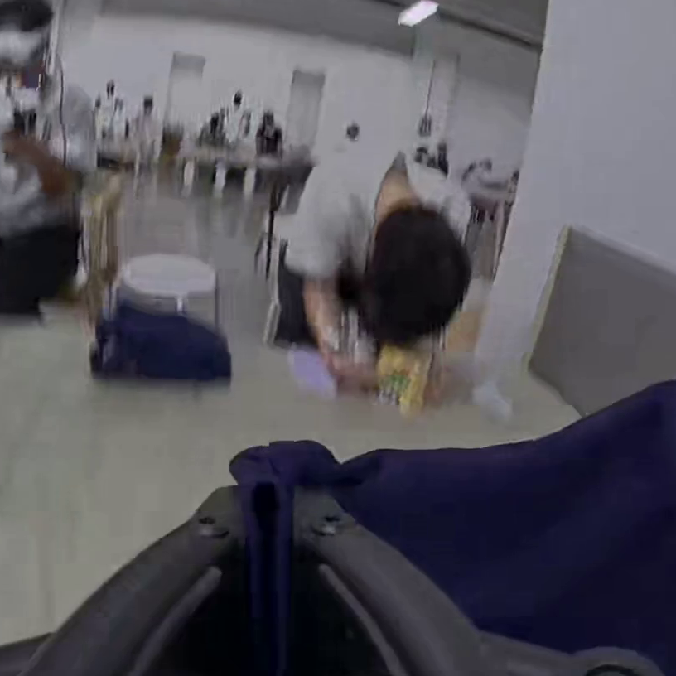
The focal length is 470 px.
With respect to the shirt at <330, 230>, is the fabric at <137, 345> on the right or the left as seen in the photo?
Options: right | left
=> left
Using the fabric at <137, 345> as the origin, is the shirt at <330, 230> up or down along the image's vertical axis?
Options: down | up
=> up
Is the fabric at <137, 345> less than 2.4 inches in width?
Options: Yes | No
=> No
